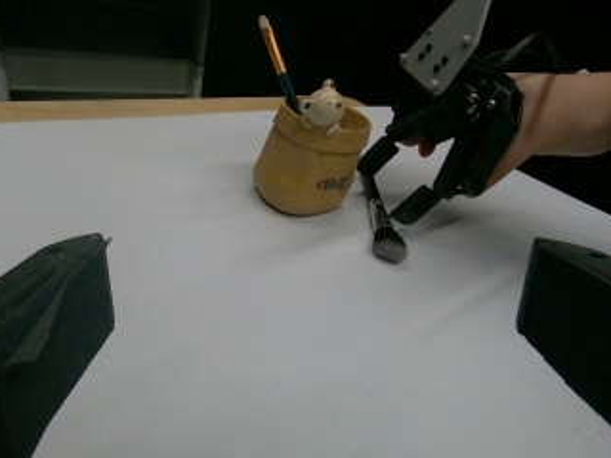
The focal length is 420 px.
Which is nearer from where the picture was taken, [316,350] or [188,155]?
[316,350]

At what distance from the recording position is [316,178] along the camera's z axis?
31.9 cm

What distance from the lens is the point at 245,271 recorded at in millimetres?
269

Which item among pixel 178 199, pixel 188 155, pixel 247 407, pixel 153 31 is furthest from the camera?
pixel 153 31

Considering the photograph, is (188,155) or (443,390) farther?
(188,155)

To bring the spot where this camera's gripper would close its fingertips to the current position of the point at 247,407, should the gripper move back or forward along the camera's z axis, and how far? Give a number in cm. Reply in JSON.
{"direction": "forward", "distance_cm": 7.7}

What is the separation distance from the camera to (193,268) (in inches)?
10.11

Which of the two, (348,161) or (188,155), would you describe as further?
(188,155)

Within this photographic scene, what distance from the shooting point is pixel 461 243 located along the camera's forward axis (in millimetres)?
381

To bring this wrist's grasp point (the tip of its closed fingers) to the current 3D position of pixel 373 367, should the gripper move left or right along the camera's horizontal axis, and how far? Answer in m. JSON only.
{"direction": "right", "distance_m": 0.036}

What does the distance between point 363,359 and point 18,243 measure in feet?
0.695

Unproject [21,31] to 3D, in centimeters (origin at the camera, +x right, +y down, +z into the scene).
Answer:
(-97.0, -67.7, 133.7)

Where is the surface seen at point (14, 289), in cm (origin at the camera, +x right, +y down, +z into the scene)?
(-4.6, 0.9, 6.2)

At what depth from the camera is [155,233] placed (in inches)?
10.79

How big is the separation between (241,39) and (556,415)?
5.898ft

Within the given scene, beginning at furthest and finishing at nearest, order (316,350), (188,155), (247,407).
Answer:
(188,155) → (316,350) → (247,407)

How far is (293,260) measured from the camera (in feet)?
0.958

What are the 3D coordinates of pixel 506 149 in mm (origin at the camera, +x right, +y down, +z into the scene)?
(158, -63, 339)

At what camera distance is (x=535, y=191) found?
1.790ft

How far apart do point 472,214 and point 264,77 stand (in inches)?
64.38

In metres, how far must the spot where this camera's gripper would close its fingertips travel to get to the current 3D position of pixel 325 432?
0.117

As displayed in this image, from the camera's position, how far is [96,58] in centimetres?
151.5

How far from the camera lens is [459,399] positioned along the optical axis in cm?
23.3

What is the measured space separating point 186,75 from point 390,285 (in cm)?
169.5

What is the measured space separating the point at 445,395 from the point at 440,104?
204mm

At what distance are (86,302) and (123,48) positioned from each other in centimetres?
176.6

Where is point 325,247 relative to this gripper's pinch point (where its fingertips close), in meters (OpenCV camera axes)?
(0.014, 0.006, 0.204)
